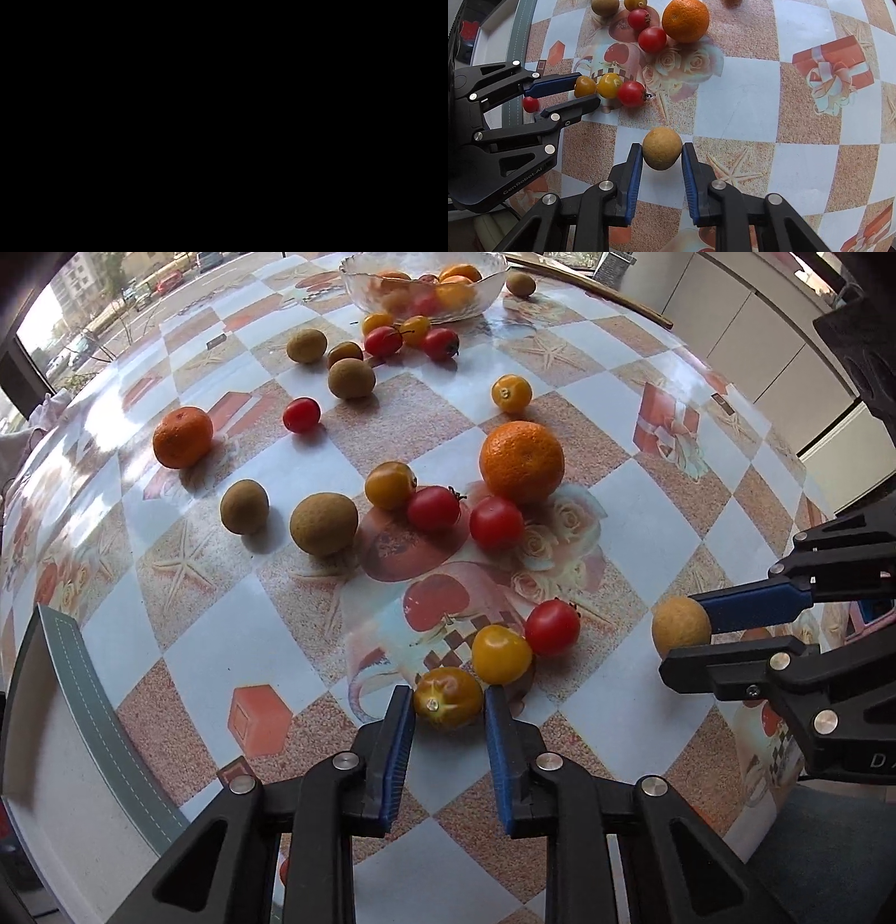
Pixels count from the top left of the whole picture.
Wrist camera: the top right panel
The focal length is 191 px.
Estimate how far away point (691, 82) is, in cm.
14.6
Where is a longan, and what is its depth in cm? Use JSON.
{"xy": [661, 148], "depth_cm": 10.5}
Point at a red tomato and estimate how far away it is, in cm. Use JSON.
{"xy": [530, 104], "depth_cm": 18.3}
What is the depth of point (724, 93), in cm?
13.8
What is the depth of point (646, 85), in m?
0.157
